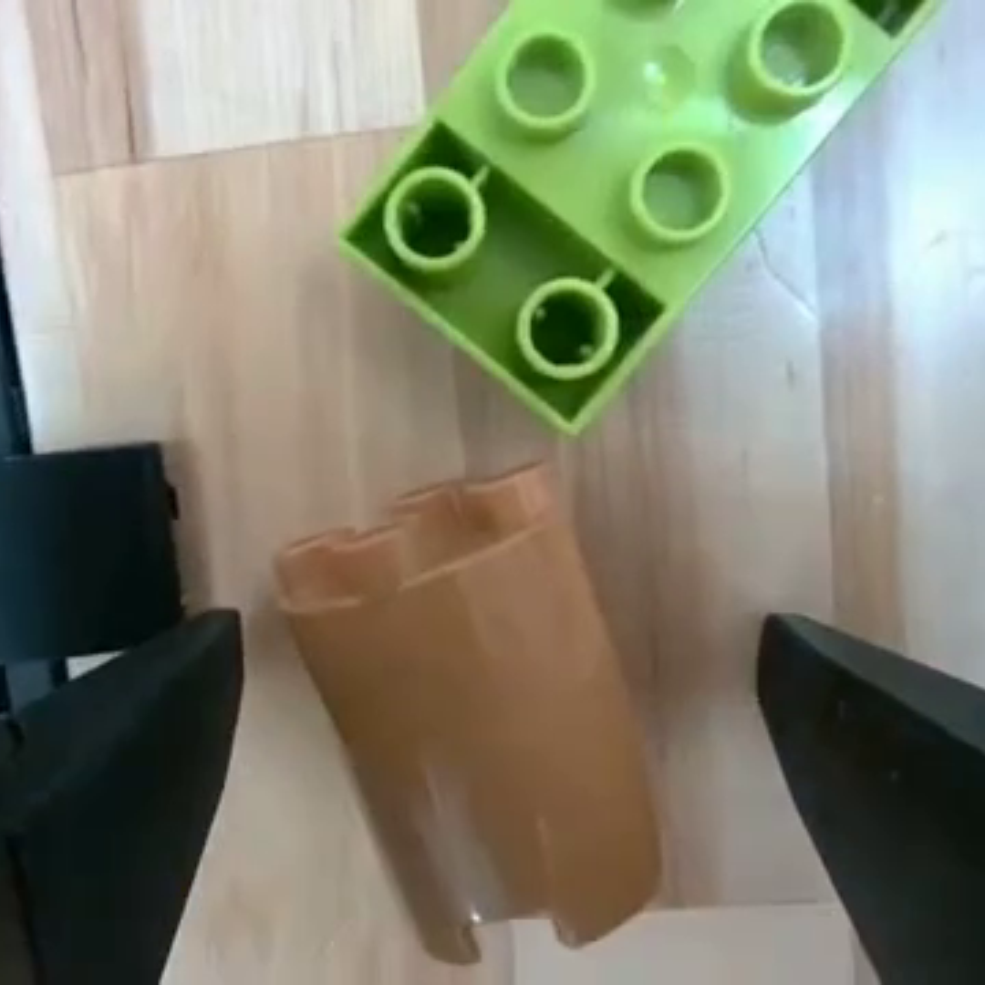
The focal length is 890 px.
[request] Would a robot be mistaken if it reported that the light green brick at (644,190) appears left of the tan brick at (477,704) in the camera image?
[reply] yes
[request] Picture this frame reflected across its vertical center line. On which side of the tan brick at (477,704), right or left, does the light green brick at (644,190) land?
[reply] left
